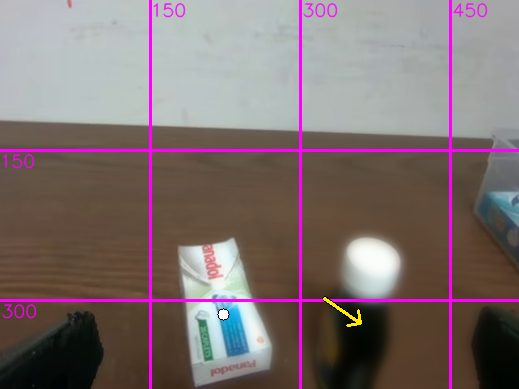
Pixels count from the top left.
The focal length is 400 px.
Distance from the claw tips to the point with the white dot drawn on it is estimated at 183 millimetres.
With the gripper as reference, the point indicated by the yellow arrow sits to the right.
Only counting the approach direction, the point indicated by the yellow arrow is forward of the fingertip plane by 90 millimetres.
